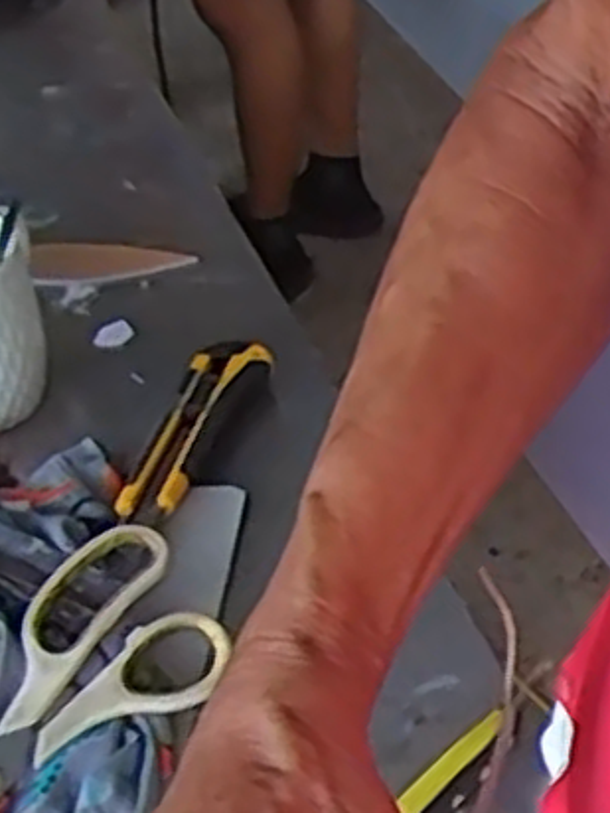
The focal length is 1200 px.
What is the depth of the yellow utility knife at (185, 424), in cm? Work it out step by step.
Opposite edges: (248, 340), (123, 522)
True span across the line of sight ≈ 11.7 cm
Apparent span = √((248 - 123)² + (522 - 340)²) = 221 px
Distance from the camera = focal length × true span / apparent span = 1200 × 11.7 / 221 = 63.5 cm
